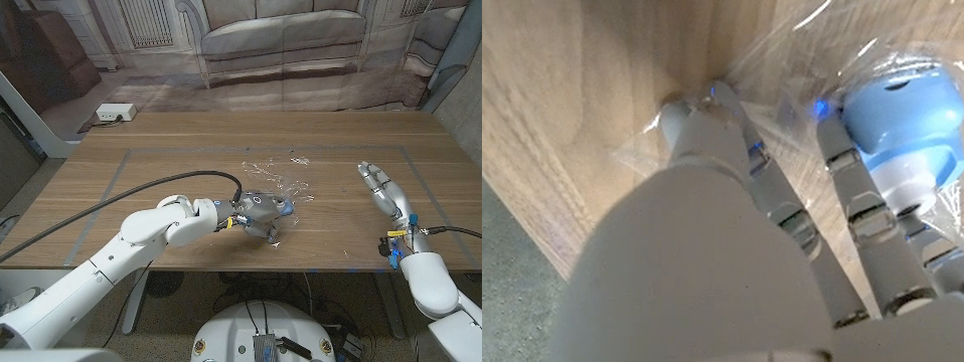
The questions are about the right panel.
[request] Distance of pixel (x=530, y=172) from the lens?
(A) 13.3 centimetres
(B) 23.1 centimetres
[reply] (A) 13.3 centimetres
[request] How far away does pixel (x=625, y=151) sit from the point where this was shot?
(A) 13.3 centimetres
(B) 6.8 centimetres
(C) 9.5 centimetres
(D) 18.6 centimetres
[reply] (A) 13.3 centimetres
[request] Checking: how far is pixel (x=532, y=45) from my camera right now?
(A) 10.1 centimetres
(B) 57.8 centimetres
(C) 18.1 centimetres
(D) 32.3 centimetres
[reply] (A) 10.1 centimetres
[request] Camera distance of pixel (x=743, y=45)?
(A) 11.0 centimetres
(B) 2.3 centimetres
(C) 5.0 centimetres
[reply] (A) 11.0 centimetres
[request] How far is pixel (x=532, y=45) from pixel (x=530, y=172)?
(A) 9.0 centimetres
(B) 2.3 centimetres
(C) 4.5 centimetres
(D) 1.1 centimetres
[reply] (C) 4.5 centimetres
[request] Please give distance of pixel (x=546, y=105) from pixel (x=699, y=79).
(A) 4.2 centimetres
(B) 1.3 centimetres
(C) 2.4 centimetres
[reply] (A) 4.2 centimetres
